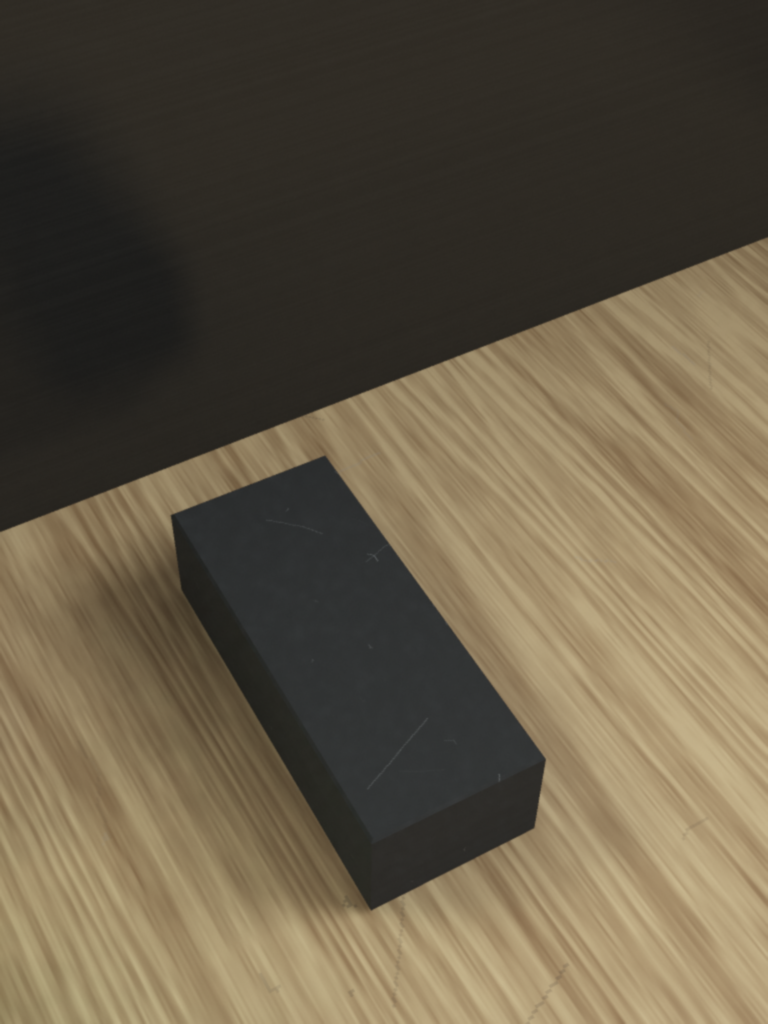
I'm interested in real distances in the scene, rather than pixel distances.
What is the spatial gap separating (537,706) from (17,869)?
0.116 m

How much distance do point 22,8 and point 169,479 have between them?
0.434 feet

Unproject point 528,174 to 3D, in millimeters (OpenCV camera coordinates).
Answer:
(36, -85, 374)

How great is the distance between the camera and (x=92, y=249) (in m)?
0.321

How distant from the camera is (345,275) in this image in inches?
14.38

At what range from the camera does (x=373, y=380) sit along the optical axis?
0.397 m

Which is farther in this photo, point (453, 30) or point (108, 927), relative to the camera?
point (453, 30)

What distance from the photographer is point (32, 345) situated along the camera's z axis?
33.0cm

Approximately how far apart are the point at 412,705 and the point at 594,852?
0.050 metres

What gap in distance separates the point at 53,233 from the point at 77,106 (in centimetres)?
2.9

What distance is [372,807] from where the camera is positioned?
0.283 meters

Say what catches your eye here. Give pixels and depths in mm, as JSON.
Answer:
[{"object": "block", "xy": [357, 680], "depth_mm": 302}]

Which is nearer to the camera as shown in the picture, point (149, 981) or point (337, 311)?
point (149, 981)

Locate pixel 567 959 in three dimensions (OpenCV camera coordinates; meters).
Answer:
(0.036, 0.088, 0.292)

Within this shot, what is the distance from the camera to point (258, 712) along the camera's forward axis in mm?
325

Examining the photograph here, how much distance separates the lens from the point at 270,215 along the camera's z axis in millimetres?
340

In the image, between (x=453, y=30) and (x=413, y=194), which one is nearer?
(x=453, y=30)

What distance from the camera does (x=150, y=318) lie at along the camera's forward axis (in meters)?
0.343
